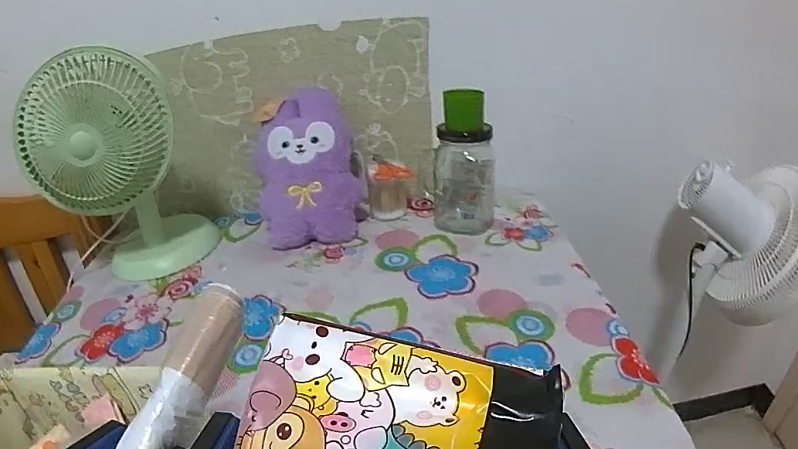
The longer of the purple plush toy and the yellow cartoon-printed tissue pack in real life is the purple plush toy.
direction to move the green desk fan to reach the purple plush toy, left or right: right
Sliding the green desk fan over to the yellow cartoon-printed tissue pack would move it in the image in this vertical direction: down.
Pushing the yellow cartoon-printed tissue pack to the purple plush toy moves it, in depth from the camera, farther
